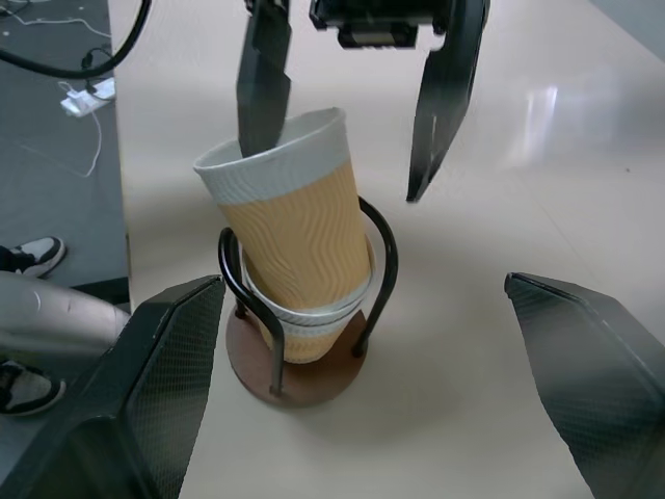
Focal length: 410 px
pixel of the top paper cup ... (300,238)
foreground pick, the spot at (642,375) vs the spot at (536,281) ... the spot at (642,375)
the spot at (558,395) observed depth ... 7.9 cm
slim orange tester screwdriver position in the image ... not in frame
